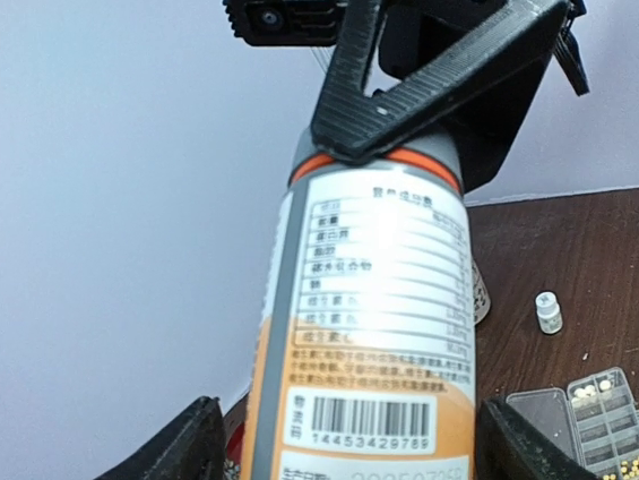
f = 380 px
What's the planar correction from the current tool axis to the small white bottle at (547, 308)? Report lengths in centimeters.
23.8 cm right / 17.2 cm down
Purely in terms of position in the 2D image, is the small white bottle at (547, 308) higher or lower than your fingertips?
higher
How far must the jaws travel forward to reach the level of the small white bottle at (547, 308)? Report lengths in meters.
0.269 m
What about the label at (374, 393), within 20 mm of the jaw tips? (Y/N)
N
